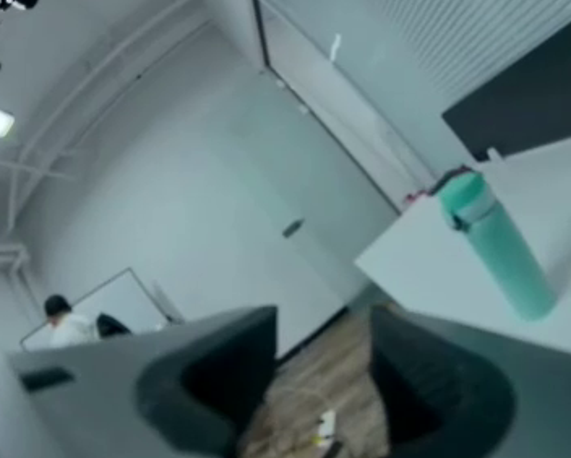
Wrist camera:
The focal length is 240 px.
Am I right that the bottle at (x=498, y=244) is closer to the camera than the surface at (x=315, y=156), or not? yep
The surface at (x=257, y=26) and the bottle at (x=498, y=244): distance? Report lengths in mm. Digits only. 2058
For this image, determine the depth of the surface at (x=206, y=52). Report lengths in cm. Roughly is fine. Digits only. 240
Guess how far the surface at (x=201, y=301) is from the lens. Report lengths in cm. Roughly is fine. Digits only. 256
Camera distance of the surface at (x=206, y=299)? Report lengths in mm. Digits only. 2555
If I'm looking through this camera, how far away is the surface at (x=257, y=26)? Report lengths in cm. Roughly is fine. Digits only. 148
